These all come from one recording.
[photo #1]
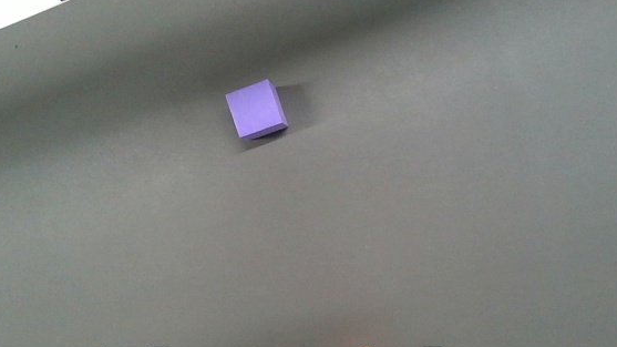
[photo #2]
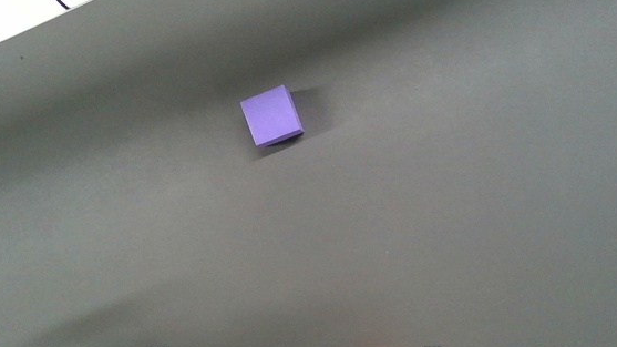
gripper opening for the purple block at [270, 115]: 0.066 m.
